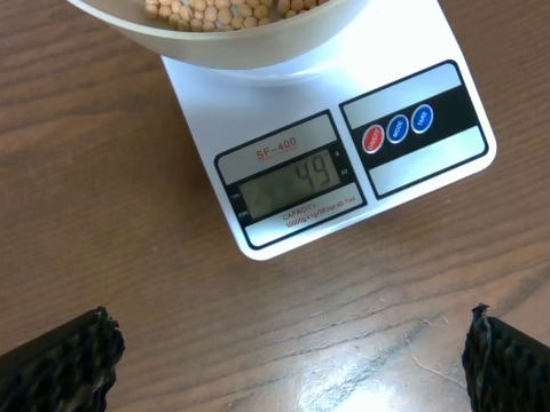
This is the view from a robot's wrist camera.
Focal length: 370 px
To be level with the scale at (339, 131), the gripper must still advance 0.125 metres.
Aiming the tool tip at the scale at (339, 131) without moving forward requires 0.024 metres to the right and 0.021 metres up.
